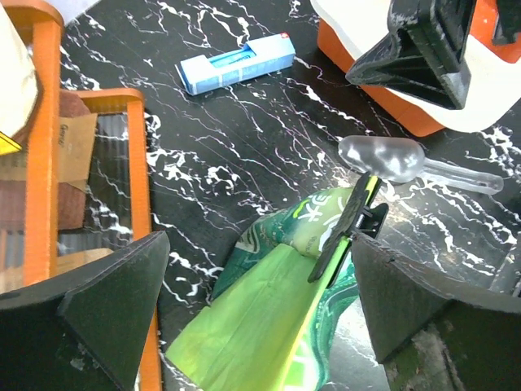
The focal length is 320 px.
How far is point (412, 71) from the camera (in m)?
0.185
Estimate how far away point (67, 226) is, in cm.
35.5
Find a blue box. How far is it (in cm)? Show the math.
Position in the image: (266, 54)
Endpoints: (182, 79), (293, 47)
Apparent span = √((293 - 182)² + (79 - 47)²) = 116 px
True span ≈ 16.4 cm
Distance = focal length × true span / apparent span = 320 × 16.4 / 116 = 45.2 cm
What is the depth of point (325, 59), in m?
0.492
